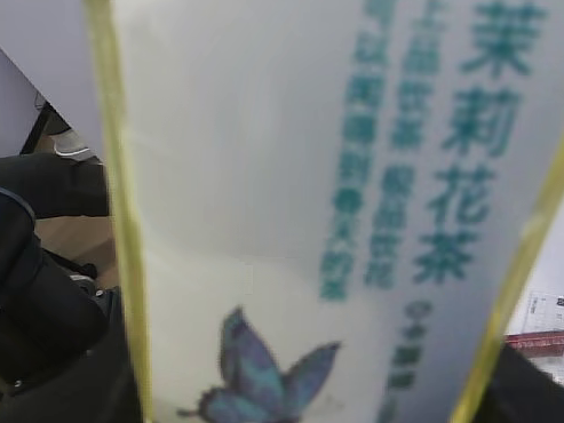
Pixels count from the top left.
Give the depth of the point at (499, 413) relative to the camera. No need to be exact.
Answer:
7 centimeters.
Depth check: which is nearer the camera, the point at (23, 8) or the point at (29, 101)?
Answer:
The point at (23, 8).
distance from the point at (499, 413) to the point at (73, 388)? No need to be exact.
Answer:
6 centimeters.
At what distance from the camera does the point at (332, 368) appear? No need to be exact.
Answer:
6 centimeters.
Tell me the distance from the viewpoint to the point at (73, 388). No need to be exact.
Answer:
8 centimeters.
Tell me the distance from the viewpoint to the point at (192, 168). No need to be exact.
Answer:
5 centimeters.
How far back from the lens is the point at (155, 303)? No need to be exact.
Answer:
6 centimeters.
